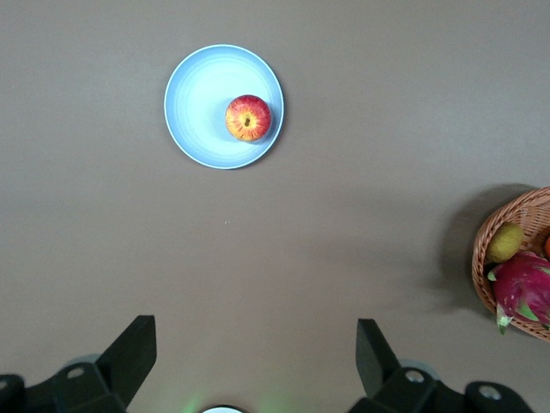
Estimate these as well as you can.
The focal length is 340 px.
What's the camera's distance to the surface at x=251, y=57 (cm)? Answer in JSON.
Answer: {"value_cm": 55.4}
What's the camera's distance to the surface at x=180, y=338 (cm)? Answer in JSON.
Answer: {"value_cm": 67.4}
What's the camera's distance to the surface at x=493, y=386 (cm)? Answer in JSON.
Answer: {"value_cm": 9.7}
What's the camera's distance to the surface at x=451, y=207 (cm)? Answer in JSON.
Answer: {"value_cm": 60.1}
What's the camera's distance to the surface at x=485, y=240 (cm)? Answer in JSON.
Answer: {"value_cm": 54.6}
What's the camera's distance to the surface at x=102, y=136 (cm)? Answer in JSON.
Answer: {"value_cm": 60.7}
Find the distance between the surface at x=31, y=355 and the camera. Report lengths in cm. Answer in JSON.
Answer: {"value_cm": 69.6}
I'm wondering how far the surface at x=180, y=338 is from the surface at x=31, y=355. Report lengths in cm. Answer in JSON.
Answer: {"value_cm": 31.6}
